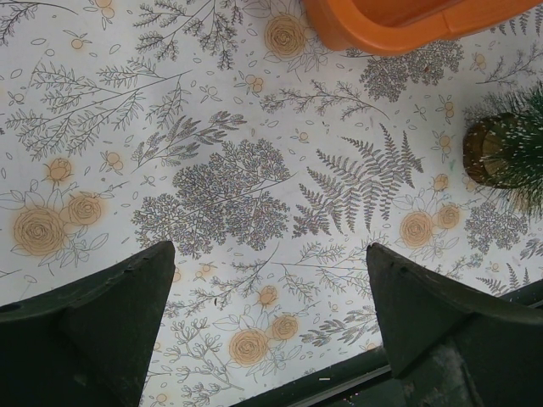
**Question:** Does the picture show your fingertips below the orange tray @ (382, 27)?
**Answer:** Yes.

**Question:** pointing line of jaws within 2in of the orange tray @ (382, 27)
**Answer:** no

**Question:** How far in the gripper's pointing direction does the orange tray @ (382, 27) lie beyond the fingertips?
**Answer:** 0.145m more.

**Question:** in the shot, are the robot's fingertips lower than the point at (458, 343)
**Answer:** No.

